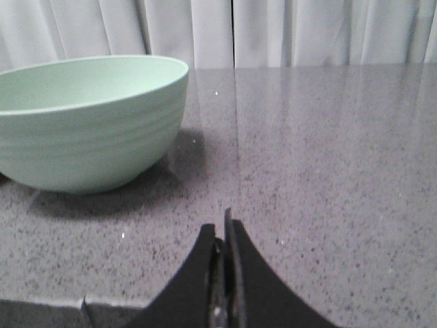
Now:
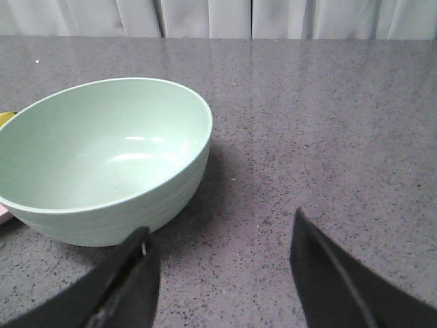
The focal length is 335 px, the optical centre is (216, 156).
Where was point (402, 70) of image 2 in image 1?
[376, 81]
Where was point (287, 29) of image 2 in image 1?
[267, 58]
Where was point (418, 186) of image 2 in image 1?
[400, 150]
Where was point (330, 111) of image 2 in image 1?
[309, 107]
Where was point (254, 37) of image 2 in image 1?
[236, 66]
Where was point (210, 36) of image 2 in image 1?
[195, 67]
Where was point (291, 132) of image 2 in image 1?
[271, 121]
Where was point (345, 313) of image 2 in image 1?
on the gripper
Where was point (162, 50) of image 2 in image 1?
hidden
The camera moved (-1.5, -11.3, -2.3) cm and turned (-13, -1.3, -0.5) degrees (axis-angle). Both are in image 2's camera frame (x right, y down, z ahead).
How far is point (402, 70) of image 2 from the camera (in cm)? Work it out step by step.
In image 1: (376, 81)
Lens distortion: small
Without the rotation = (376, 81) rotated by (13, 1.3, 0.5) degrees = (400, -4)
Parallax in y = -4 - 70 = -74 px
Pixels from centre = -4 - 156 = -160 px
Depth = (focal length * move down - pixels from centre * move ahead) / parallax = (335 * (-11.3) - (-160) * (-2.3)) / (-74) = (-3785.5 - 368) / (-74) = -4153.5 / (-74) = 56.1 cm
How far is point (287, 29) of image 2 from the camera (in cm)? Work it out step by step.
In image 1: (267, 58)
Lens distortion: small
Without the rotation = (267, 58) rotated by (13, 1.3, 0.5) degrees = (282, -32)
Parallax in y = -32 - 29 = -61 px
Pixels from centre = -32 - 156 = -188 px
Depth = (focal length * move down - pixels from centre * move ahead) / parallax = (335 * (-11.3) - (-188) * (-2.3)) / (-61) = (-3785.5 - 432.4) / (-61) = -4217.9 / (-61) = 69.1 cm
